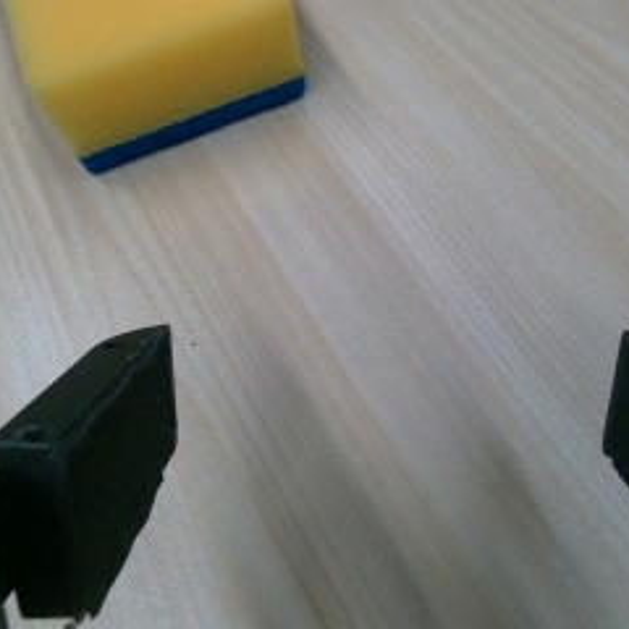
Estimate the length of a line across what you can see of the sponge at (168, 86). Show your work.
Actual span ≈ 7.2 cm
Edges: (30, 86), (302, 86)
Apparent span = 302 - 30 = 272 px
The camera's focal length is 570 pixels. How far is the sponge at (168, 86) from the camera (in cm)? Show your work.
Distance from the camera = focal length * actual span / apparent span = 570 * 7.2 / 272 = 15.1 cm
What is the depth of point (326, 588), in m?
0.124
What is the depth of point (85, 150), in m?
0.157
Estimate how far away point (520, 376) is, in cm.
13.8
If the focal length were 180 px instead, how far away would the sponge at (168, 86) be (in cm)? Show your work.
Distance from the camera = focal length * actual span / apparent span = 180 * 7.2 / 272 = 4.8 cm
